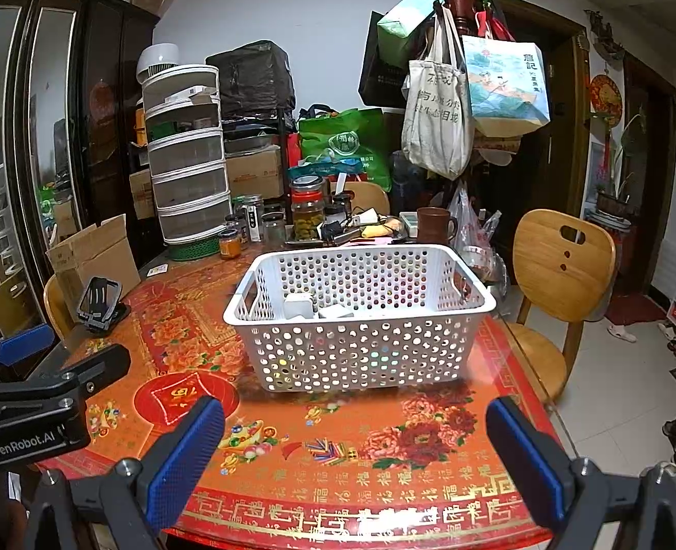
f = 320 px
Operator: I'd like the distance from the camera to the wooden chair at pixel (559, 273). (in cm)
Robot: about 89.7 cm
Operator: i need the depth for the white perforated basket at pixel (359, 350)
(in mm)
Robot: about 342 mm
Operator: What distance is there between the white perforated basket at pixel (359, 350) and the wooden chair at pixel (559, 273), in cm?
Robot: about 93.0 cm
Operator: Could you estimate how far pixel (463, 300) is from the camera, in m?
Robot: about 0.417 m
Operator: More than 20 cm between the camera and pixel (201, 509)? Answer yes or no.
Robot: yes
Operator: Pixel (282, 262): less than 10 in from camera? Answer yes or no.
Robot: no
